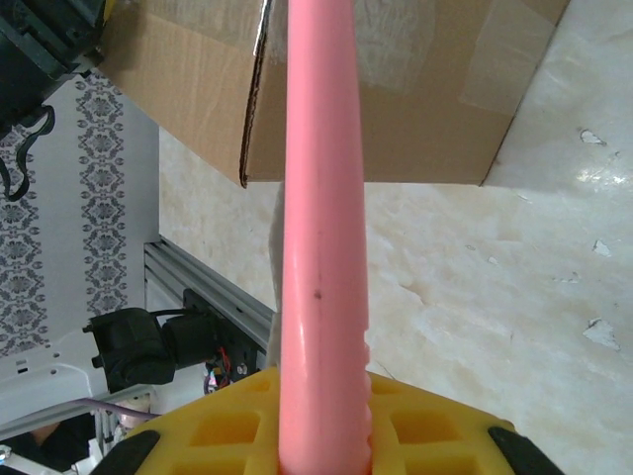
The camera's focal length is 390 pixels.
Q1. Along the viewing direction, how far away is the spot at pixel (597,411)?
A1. It's roughly 7.8 in from the lens.

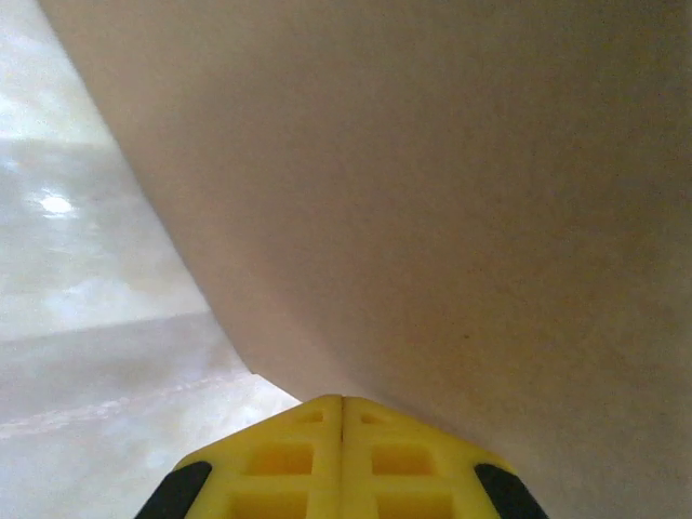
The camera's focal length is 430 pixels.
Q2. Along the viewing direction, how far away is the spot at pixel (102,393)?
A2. It's roughly 6.1 in from the lens.

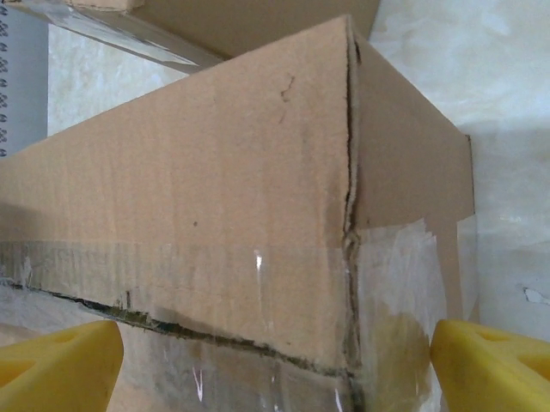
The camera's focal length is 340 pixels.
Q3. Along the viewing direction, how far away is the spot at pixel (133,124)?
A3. It's roughly 4.3 in from the lens.

